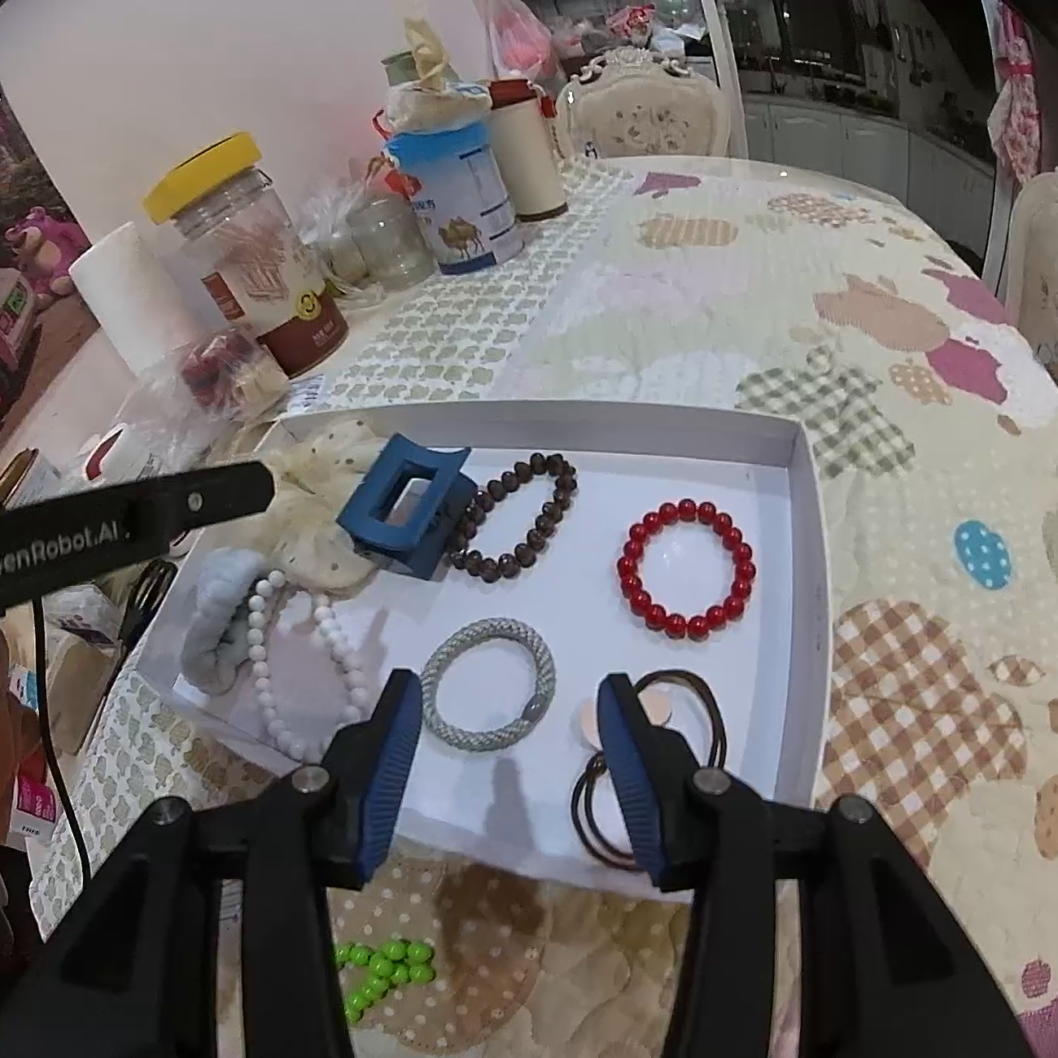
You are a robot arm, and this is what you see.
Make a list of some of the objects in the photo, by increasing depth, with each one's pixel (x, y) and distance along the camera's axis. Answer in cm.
green bead bracelet: [398, 963]; 14.4 cm
black hair tie: [585, 826]; 16.3 cm
white shallow box: [768, 671]; 17.6 cm
red bead bracelet: [675, 626]; 19.1 cm
gray braided bracelet: [477, 632]; 21.8 cm
blue hair claw clip: [414, 545]; 22.4 cm
white bead bracelet: [349, 663]; 22.7 cm
brown bead bracelet: [525, 555]; 23.1 cm
beige fabric scrunchie: [315, 477]; 27.2 cm
plastic jar with yellow lid: [251, 259]; 34.4 cm
blue and white can: [460, 200]; 39.7 cm

